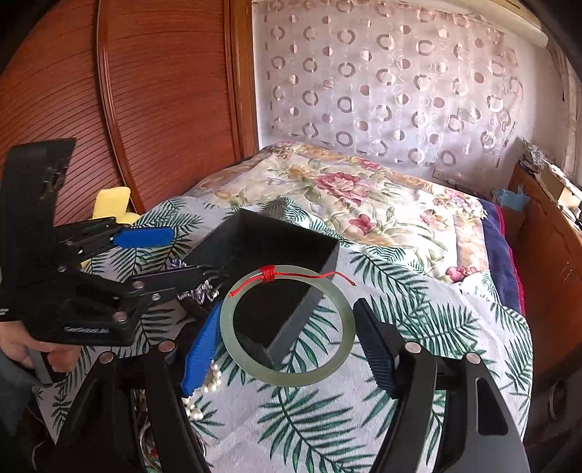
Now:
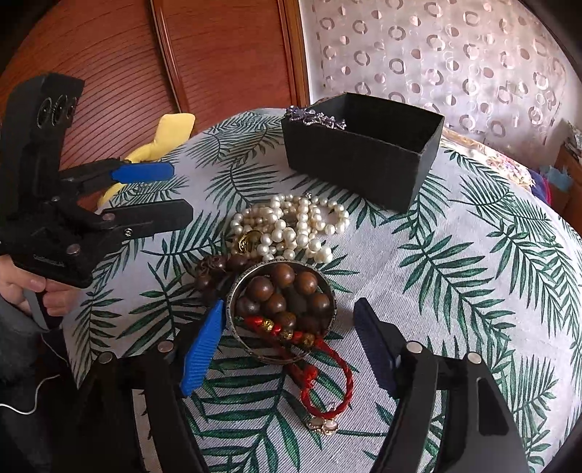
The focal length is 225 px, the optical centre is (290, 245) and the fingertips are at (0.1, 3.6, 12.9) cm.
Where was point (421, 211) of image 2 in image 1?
[293, 364]
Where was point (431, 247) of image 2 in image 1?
[293, 404]
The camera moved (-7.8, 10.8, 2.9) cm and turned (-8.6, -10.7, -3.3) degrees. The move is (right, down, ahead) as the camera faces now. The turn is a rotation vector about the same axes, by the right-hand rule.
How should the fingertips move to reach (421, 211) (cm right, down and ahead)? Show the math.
In image 1: (293, 364)
Lens distortion: too large to triangulate
Depth ≈ 16.4 cm
Right of the camera ≈ 11.1 cm
Down from the camera ≈ -2.9 cm
Offset = (right, down, depth) - fingertips = (11.1, -2.9, 16.4) - (0.1, 3.6, 12.9) = (11.0, -6.5, 3.5) cm
Is that point where the fingertips would close? no
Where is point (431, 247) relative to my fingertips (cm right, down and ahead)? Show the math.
In image 1: (293, 404)
Lens distortion: too large to triangulate
Depth ≈ 14.2 cm
Right of the camera ≈ 10.5 cm
Down from the camera ≈ 0.2 cm
Offset = (right, down, depth) - fingertips = (10.5, 0.2, 14.2) - (0.1, 3.6, 12.9) = (10.4, -3.4, 1.3) cm
Is that point where the fingertips would close? no
